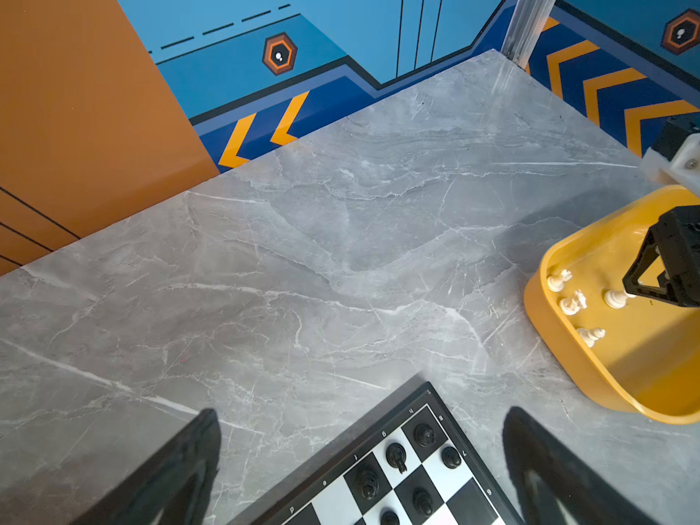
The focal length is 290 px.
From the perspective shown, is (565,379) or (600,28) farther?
(600,28)

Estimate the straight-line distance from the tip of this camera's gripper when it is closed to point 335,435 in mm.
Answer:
225

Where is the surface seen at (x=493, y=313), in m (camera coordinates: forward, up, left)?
(0.331, -0.054, -0.165)

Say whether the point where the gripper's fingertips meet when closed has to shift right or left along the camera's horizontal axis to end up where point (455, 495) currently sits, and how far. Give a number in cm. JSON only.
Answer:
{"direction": "right", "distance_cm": 8.7}

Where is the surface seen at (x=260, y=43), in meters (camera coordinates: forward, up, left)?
(0.354, 0.245, 0.106)

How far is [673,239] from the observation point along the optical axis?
0.210m

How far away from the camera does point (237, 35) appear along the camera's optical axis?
33.8 cm

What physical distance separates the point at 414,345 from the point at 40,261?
1.561 ft

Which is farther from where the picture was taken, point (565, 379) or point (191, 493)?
point (565, 379)

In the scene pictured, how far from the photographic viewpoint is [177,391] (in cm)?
31.7

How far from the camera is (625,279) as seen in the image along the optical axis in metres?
0.284

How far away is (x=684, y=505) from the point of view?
0.251 m

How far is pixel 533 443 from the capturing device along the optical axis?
0.078 metres

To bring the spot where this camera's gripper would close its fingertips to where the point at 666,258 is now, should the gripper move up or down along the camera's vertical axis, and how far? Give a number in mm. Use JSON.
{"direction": "up", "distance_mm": 52}

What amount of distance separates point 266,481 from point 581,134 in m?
0.596

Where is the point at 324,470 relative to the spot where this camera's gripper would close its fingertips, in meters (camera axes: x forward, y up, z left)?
(0.172, -0.124, 0.025)

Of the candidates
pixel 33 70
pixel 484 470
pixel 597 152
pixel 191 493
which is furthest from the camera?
pixel 597 152

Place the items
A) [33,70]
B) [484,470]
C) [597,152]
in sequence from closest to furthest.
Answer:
1. [484,470]
2. [33,70]
3. [597,152]

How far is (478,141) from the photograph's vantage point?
1.448 feet

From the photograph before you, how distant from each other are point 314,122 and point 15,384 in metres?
0.468

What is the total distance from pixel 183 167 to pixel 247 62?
161 mm

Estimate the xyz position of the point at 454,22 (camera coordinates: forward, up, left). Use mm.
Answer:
(469, 367, -172)

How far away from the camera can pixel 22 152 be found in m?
0.321

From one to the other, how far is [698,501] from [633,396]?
3.30 inches

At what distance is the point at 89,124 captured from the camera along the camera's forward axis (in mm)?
332

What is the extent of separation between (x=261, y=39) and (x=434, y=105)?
0.277 m

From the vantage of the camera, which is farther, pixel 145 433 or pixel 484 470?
pixel 145 433
